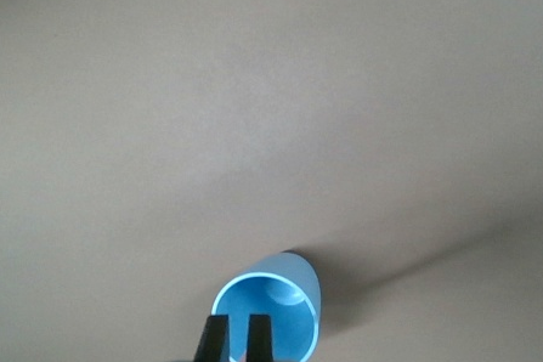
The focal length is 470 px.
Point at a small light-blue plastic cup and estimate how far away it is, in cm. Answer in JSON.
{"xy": [249, 295], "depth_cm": 41.0}
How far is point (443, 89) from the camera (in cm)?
39.5
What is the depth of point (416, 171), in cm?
40.5
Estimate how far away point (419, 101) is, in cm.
39.9
